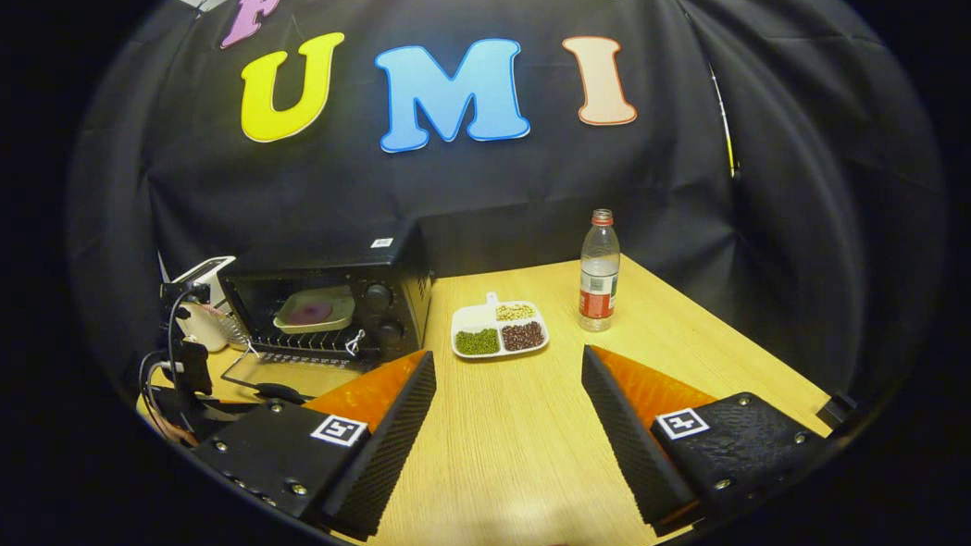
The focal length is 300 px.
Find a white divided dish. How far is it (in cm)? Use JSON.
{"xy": [473, 318], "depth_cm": 49.9}
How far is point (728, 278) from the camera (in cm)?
76.4
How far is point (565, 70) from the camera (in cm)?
63.4
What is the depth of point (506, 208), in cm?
68.3
